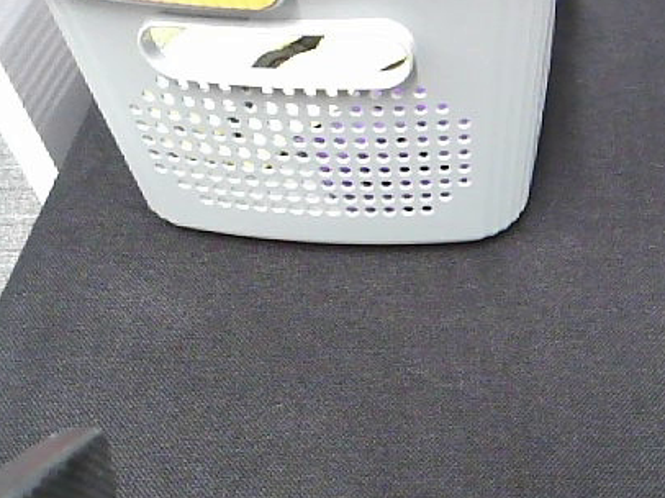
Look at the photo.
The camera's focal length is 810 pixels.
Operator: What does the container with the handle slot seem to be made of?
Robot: Light grey plastic
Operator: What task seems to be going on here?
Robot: The gripper may be about to put something into the basket or take something out, but it isn't clear which.
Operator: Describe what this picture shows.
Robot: A light grey basket with small round holes and an oval handle opening sits on a dark fabric surface, with some yellow and purple items partly visible in it and a dark gripper tip at the lower left.
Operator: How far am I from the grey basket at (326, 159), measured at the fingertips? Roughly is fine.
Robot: Approximately 12 in.
